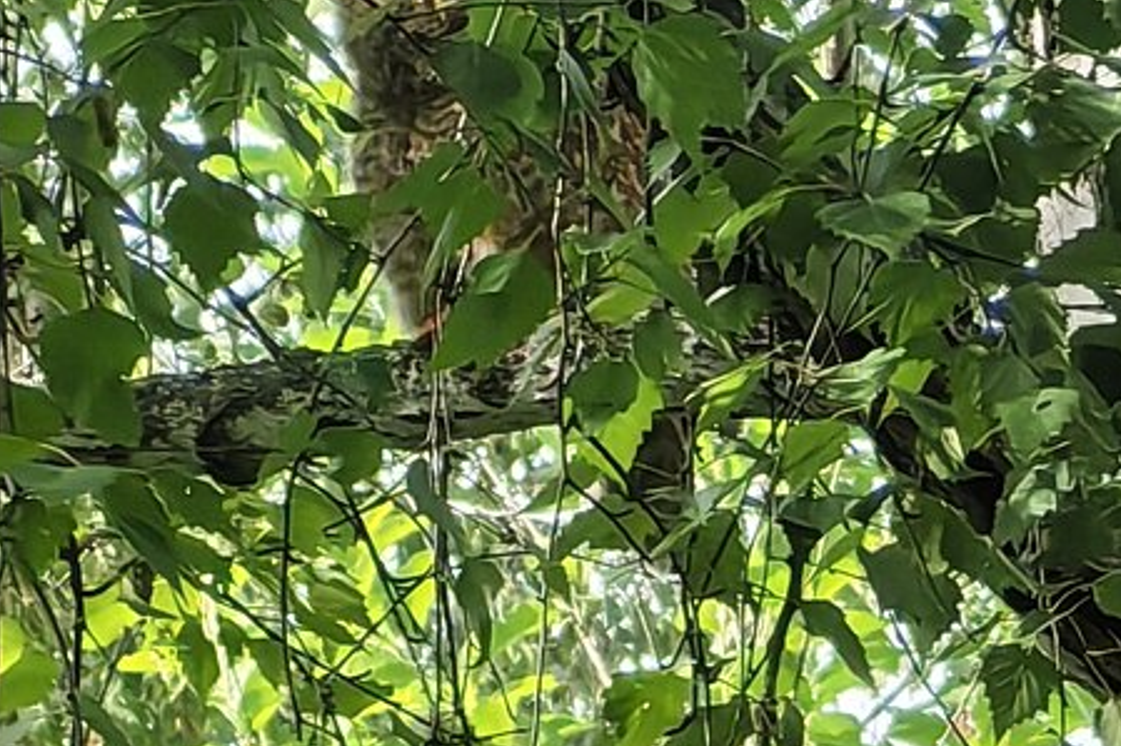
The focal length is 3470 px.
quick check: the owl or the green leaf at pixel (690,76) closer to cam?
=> The green leaf
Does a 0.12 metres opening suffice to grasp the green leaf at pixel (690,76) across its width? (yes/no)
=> Yes
